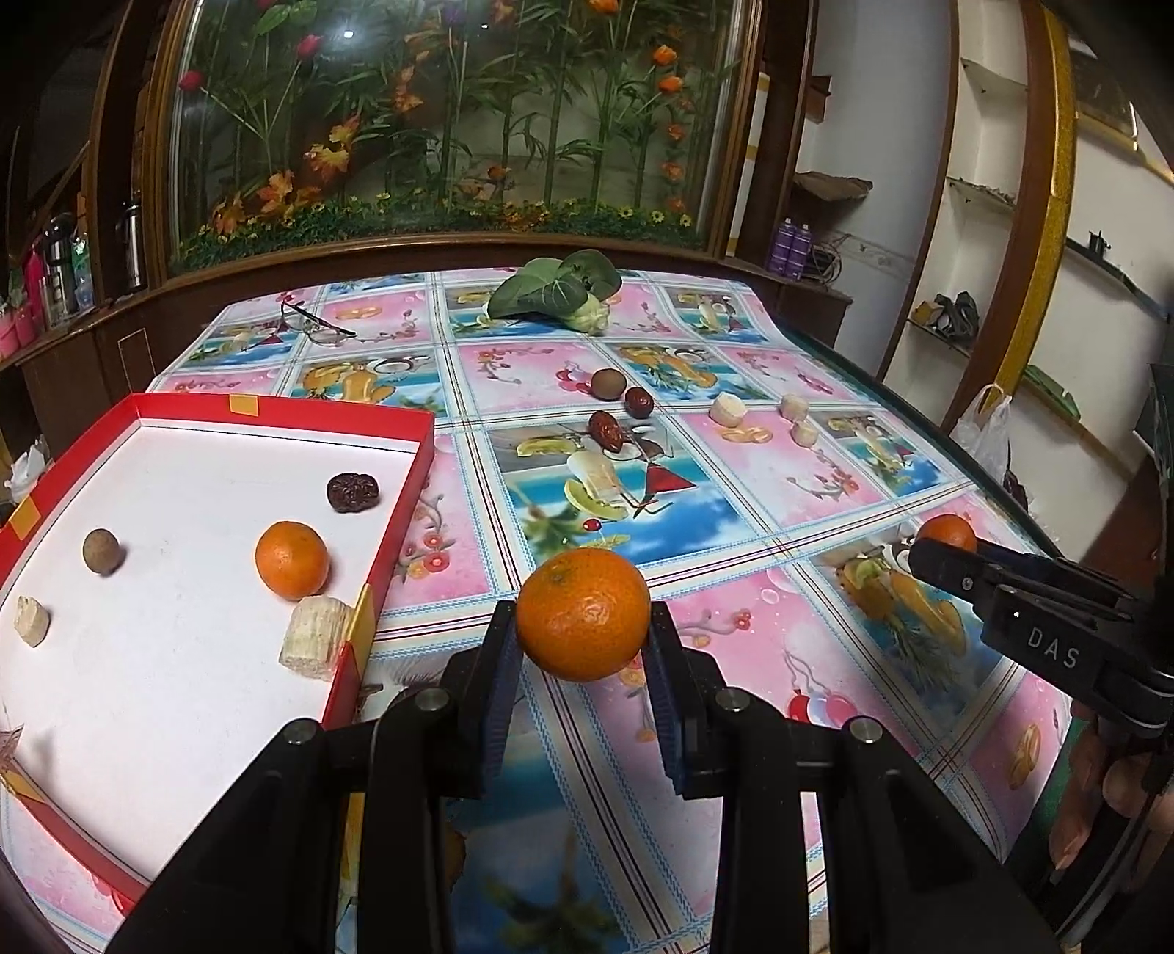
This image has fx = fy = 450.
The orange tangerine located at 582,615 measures 32 mm across.
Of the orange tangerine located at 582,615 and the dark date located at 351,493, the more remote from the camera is the dark date.
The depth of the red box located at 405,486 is 182 mm.
